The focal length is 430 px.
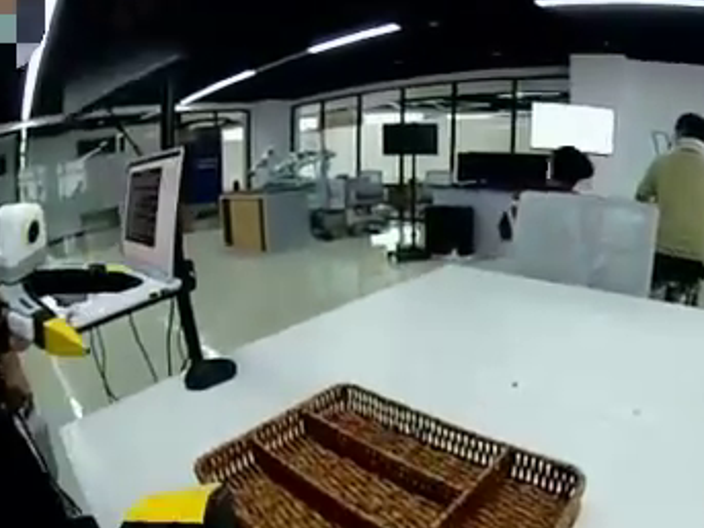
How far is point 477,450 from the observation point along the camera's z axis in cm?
44.4

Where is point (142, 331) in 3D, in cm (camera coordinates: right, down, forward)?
(-170.4, 47.7, 316.3)

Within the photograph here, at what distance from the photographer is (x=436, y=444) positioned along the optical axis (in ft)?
1.603

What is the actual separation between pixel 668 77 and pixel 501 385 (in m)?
4.911

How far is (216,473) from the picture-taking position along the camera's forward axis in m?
0.449

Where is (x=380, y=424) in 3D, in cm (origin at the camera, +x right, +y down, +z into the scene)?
(3.3, 21.1, 54.9)

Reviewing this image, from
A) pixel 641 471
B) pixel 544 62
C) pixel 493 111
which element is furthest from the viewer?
pixel 493 111

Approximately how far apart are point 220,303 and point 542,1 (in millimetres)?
3870

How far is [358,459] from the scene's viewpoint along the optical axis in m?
0.473

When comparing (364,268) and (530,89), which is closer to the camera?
(364,268)

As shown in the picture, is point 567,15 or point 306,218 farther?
point 306,218

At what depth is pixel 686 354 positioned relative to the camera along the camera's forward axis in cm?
63.6

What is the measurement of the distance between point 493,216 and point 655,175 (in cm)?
252.2

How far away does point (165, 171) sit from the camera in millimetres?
794

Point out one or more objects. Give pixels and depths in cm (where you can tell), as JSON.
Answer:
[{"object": "basket", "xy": [393, 518]}, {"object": "counter", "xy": [670, 405], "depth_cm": 49.6}]

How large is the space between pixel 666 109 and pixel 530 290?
13.941 ft

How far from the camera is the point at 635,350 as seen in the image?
681mm

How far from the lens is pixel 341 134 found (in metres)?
6.049
